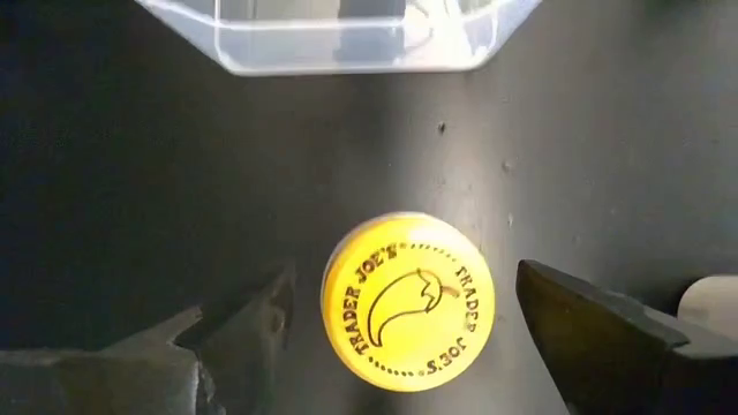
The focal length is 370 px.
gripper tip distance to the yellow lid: 0.006 meters
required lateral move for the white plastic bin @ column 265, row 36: left
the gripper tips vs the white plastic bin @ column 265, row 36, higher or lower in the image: lower
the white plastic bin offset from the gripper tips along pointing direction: 0.090 meters
